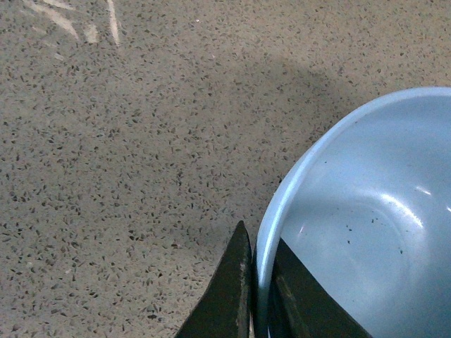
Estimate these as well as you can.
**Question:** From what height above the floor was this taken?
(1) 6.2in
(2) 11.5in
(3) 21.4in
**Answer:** 1

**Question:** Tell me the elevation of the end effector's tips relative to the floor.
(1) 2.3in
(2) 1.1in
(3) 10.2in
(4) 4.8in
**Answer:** 1

